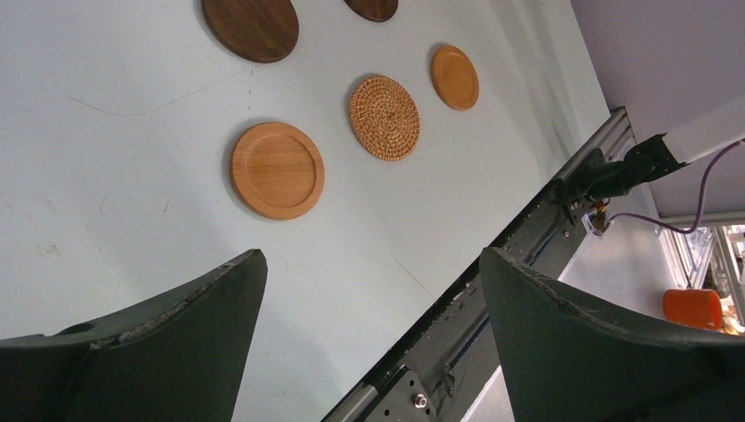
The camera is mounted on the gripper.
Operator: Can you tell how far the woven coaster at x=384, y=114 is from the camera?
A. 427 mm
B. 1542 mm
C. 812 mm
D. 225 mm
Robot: A
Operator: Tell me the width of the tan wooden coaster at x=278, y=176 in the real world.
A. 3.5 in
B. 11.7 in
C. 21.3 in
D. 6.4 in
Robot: A
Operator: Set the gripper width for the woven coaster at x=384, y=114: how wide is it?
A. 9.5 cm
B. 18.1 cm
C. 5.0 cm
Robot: A
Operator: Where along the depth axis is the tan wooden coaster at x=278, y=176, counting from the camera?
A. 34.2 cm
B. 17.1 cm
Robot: A
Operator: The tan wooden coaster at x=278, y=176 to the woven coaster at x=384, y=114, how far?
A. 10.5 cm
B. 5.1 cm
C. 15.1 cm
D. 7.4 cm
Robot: C
